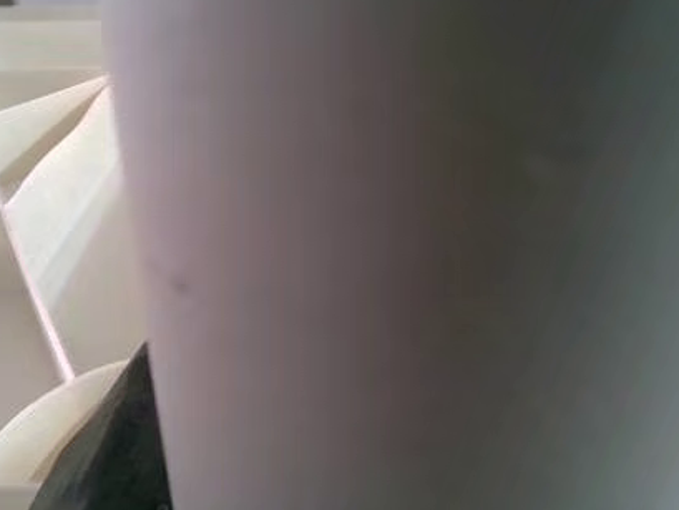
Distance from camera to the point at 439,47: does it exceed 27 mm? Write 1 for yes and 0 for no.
1
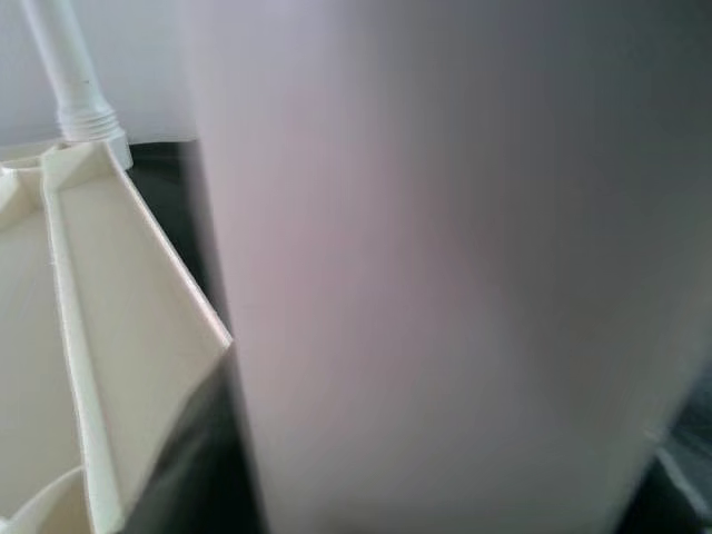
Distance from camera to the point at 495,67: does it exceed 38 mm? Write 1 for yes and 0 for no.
1
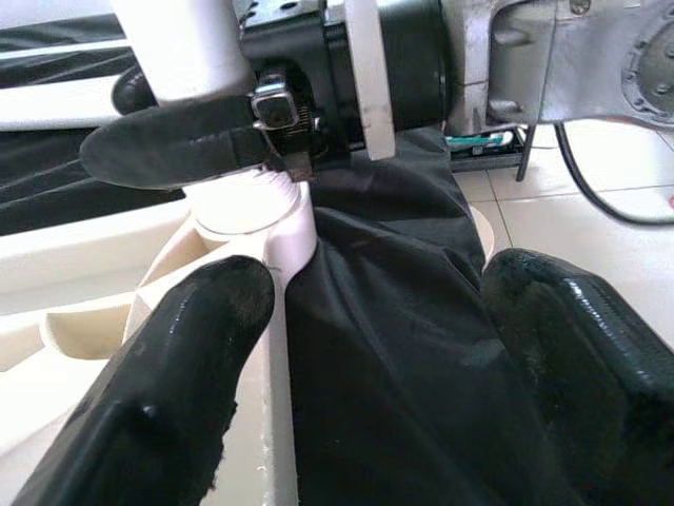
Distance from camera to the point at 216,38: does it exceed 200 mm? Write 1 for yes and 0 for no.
0
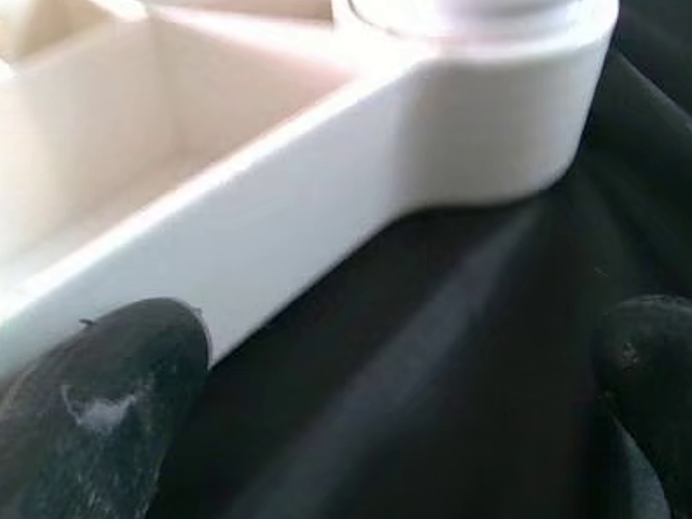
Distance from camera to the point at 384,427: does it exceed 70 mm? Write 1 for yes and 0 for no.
1
